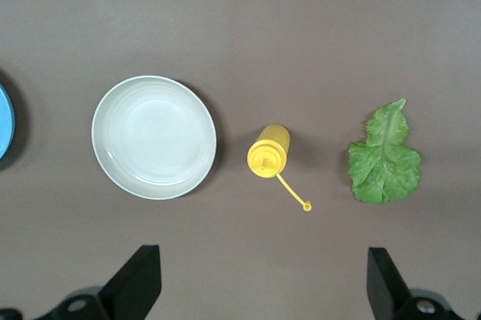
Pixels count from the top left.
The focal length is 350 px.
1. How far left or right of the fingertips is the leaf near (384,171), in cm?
right by 15.9 cm
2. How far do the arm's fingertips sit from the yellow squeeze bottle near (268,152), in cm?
about 25.5 cm
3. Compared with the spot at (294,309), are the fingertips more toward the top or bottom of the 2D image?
top
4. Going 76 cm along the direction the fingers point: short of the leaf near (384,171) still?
no
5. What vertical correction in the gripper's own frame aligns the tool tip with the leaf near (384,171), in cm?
down by 5.3 cm
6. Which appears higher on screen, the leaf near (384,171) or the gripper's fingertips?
the leaf near (384,171)
